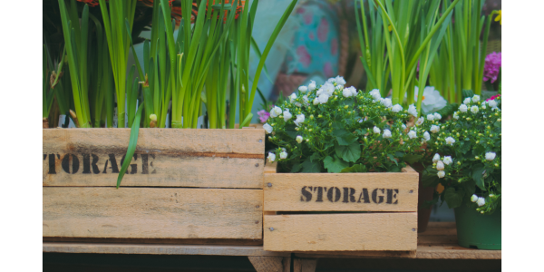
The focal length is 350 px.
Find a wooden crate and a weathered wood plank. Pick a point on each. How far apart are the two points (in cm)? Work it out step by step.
Wooden crate: at (152, 185), depth ≈ 56.0 cm
Weathered wood plank: at (154, 158), depth ≈ 55.7 cm
Difference in the image plane ≈ 4.4 cm
Depth difference = 56.0 - 55.7 = 0.3 cm
Total distance = √(difference in the image plane² + depth difference²) = √(4.4² + 0.3²) = 4.4 cm
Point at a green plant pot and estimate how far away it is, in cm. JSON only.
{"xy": [479, 228], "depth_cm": 56.8}
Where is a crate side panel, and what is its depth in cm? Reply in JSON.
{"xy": [150, 212], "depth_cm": 55.7}
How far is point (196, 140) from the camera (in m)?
0.554
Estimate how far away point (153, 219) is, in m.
0.557
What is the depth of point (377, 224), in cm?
51.7
